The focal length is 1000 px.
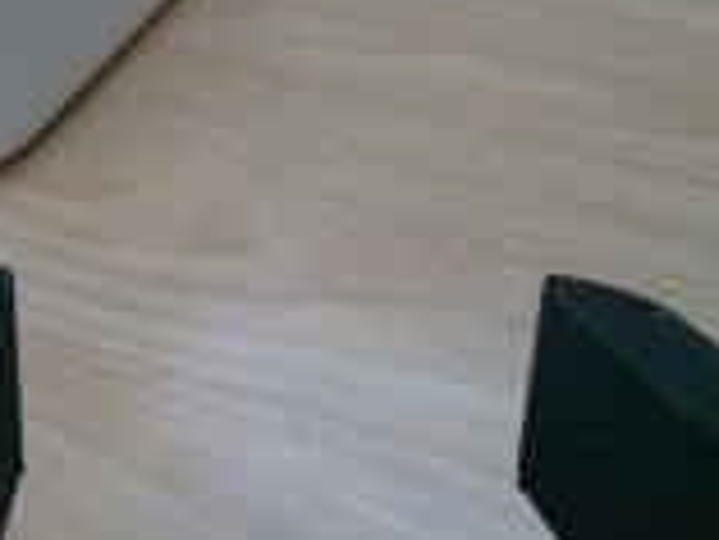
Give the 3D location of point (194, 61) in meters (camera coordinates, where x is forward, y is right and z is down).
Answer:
(0.355, -0.060, -0.075)

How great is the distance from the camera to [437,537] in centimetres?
23.6

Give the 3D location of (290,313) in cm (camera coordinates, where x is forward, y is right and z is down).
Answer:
(28.1, -2.0, 1.2)

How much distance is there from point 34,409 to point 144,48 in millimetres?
156

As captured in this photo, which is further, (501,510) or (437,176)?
(437,176)

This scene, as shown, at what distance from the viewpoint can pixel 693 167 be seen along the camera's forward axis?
0.307 m

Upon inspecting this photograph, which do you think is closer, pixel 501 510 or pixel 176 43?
pixel 501 510

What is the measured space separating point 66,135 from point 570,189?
0.542ft

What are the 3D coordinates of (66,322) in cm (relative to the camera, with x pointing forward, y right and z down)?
(28.3, -8.6, 1.5)

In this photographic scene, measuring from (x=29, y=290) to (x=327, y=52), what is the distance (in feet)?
0.443

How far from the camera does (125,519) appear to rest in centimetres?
24.2

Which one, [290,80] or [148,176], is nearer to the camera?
[148,176]

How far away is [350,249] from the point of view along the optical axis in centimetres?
29.4

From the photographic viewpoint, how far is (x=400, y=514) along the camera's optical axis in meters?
0.240

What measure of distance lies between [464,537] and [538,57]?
0.173 metres

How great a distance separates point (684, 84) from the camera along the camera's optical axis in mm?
330

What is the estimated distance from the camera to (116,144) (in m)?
0.330

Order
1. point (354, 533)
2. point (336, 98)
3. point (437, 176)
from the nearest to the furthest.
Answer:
point (354, 533) < point (437, 176) < point (336, 98)

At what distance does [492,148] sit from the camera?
1.040 feet

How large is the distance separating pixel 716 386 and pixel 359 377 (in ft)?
0.599

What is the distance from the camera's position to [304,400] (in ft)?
0.860

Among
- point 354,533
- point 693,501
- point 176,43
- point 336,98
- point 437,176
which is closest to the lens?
point 693,501

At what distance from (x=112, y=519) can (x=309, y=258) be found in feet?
0.313
